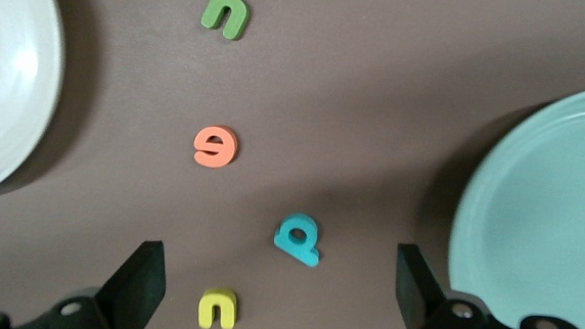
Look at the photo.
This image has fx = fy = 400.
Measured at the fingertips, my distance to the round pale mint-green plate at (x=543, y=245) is 17.8 cm.
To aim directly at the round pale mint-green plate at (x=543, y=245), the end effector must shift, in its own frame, down.
